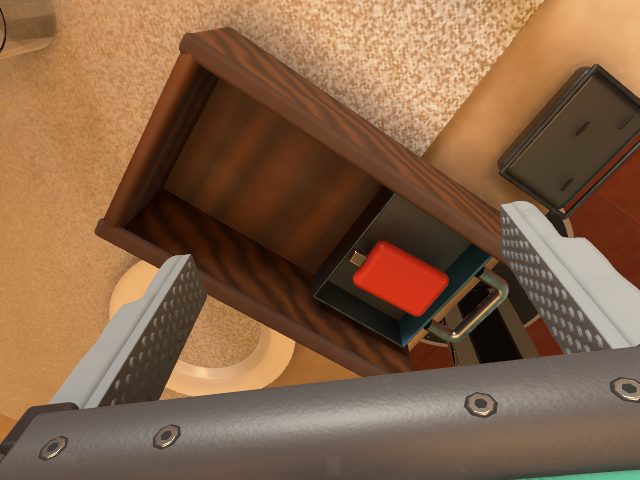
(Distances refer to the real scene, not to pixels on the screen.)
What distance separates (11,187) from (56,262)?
109mm

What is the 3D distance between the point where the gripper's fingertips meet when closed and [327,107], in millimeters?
285

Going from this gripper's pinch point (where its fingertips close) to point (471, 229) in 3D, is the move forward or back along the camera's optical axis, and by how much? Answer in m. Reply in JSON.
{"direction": "forward", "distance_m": 0.233}

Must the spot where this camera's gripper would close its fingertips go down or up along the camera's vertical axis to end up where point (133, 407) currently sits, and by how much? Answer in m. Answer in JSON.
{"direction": "down", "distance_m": 0.026}

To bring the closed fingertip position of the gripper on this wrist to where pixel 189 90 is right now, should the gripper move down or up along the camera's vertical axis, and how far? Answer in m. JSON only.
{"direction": "up", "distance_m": 0.126}

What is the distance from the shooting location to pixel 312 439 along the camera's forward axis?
68 mm

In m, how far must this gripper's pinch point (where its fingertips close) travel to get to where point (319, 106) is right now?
0.268

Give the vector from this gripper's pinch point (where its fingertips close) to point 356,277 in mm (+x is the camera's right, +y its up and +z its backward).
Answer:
(30, -35, -309)

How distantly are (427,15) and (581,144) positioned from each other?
20.9 cm

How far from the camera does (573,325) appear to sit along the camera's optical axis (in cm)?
10.6

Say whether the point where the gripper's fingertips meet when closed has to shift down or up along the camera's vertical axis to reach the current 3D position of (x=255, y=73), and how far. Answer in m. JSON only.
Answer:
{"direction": "up", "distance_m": 0.138}

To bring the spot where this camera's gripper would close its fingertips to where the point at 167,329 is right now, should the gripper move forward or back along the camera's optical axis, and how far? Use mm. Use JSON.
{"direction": "back", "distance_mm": 24}

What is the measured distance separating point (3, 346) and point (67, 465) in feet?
2.446

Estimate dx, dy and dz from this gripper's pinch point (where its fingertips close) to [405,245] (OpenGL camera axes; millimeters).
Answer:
(91, -1, -358)

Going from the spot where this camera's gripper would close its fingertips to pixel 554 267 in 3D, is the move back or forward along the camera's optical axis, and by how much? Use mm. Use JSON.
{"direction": "back", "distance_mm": 49}

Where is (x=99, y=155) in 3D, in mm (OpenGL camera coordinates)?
(-257, 99, -523)

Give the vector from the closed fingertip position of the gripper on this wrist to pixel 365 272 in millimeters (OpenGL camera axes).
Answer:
(39, -29, -303)

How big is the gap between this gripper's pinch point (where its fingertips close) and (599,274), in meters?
0.081

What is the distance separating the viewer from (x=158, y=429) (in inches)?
2.98

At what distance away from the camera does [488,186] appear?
1.721 ft
